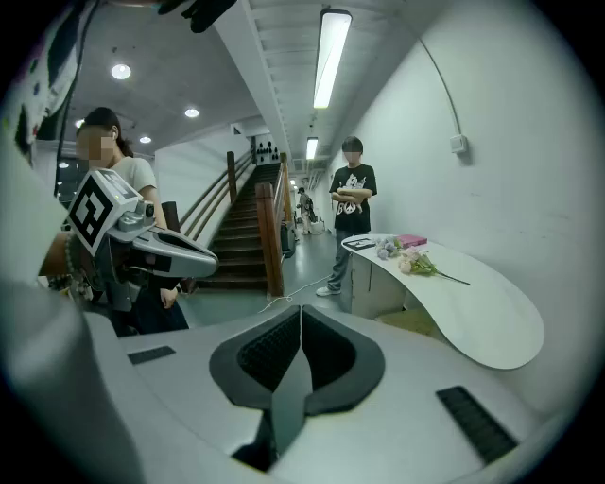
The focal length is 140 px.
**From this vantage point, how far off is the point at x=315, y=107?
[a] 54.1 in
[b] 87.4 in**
[a]

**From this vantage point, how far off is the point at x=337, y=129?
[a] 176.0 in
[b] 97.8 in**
[b]

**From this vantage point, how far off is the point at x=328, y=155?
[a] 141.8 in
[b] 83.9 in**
[a]

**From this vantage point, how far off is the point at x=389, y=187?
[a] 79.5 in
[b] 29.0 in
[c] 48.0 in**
[c]

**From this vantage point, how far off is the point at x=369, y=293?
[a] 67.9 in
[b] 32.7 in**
[b]

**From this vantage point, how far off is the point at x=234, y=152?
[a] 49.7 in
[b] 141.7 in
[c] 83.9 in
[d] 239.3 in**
[b]

